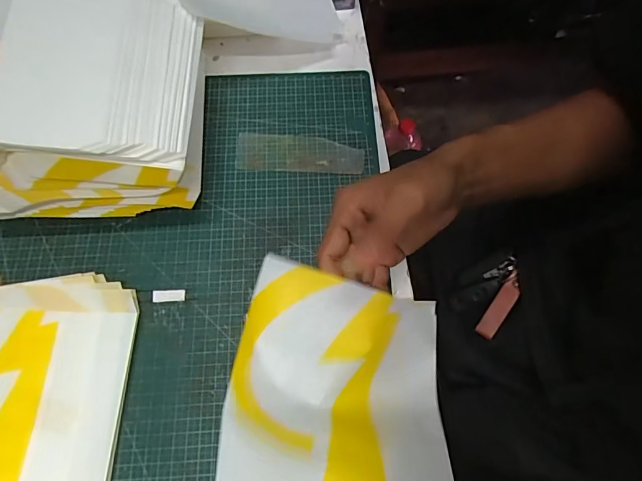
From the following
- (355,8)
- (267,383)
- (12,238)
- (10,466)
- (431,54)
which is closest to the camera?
(267,383)

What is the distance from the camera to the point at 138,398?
1.122 ft

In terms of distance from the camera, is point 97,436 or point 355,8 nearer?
point 97,436

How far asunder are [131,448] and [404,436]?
0.681 ft

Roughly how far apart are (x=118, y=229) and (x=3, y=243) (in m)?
0.104

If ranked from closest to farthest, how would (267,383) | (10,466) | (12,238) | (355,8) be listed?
(267,383) < (10,466) < (12,238) < (355,8)

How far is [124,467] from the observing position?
1.066 ft

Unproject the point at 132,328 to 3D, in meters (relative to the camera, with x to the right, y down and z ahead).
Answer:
(-0.155, 0.073, 0.355)

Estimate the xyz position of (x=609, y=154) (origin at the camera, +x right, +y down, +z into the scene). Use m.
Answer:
(0.248, -0.074, 0.356)

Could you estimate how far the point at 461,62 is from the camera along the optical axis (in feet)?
3.254

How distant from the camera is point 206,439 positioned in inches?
12.98

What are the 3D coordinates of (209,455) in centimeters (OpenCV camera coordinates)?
(-8.4, 16.3, 32.5)

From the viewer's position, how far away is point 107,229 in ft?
1.295

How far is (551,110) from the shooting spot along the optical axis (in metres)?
0.350

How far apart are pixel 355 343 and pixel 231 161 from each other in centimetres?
22.6

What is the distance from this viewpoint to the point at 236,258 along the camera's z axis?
0.381m

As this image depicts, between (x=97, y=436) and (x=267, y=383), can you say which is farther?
(x=97, y=436)

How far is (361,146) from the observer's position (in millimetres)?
422

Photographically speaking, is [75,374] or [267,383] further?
[75,374]

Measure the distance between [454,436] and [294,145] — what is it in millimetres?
331

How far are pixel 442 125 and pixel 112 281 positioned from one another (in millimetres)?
1057

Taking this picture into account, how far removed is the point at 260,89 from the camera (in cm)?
45.1

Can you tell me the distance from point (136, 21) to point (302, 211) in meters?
0.218
